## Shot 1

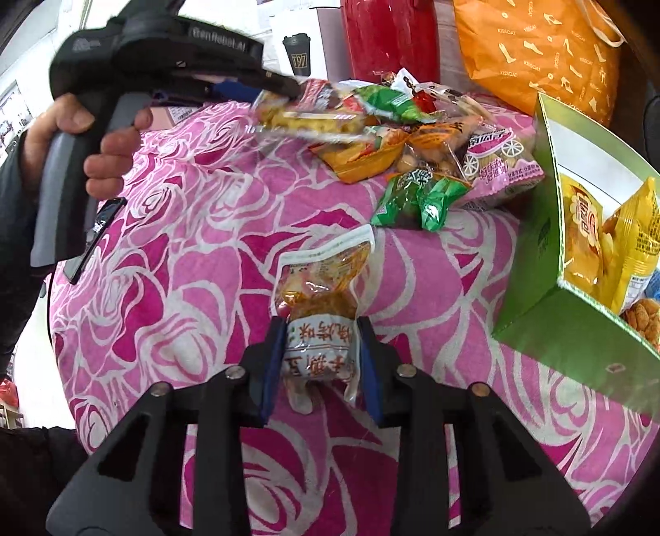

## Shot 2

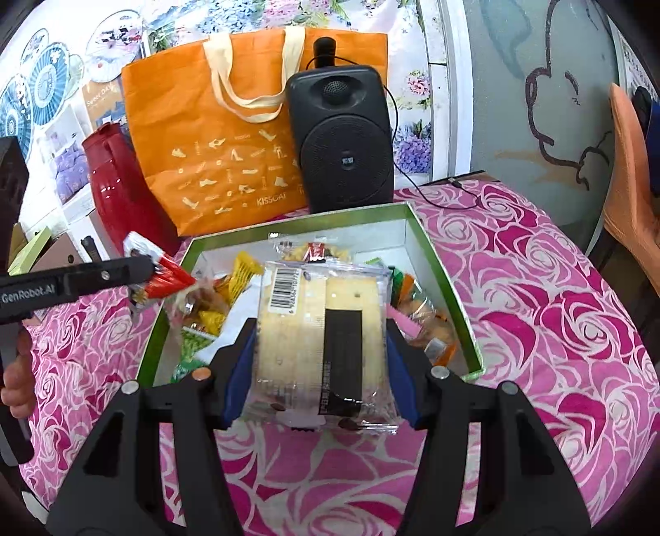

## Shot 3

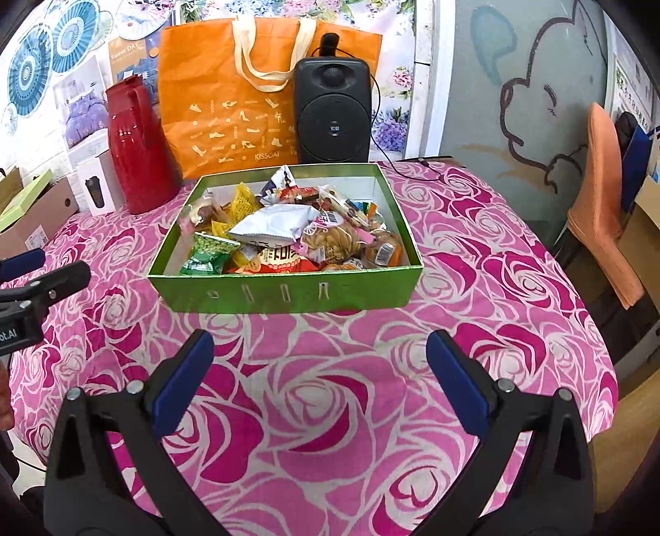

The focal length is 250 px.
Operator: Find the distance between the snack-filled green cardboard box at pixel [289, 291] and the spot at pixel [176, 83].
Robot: about 405 millimetres
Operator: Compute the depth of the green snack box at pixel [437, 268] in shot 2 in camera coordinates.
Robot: about 213 millimetres
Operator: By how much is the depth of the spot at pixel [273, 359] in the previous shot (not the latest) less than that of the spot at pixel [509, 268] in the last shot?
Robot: 194 millimetres
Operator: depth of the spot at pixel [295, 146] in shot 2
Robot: about 296 millimetres
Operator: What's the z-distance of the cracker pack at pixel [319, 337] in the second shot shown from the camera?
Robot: about 104 millimetres
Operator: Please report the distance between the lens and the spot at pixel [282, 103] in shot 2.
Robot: about 314 millimetres
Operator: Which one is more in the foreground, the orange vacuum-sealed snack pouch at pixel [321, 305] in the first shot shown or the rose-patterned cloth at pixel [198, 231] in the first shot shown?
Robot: the orange vacuum-sealed snack pouch
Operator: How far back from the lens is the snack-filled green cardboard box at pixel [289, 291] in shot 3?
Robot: about 239 millimetres
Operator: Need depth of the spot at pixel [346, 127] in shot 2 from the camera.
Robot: about 273 millimetres
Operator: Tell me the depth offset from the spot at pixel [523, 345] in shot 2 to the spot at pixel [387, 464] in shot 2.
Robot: about -44 millimetres
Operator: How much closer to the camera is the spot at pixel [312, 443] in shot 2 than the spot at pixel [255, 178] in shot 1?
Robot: 46 millimetres
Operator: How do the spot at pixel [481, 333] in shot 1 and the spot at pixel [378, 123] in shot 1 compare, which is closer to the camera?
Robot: the spot at pixel [481, 333] in shot 1
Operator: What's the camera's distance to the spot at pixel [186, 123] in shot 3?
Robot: about 377 millimetres
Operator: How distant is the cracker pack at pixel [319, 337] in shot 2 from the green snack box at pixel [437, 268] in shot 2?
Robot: about 155 millimetres
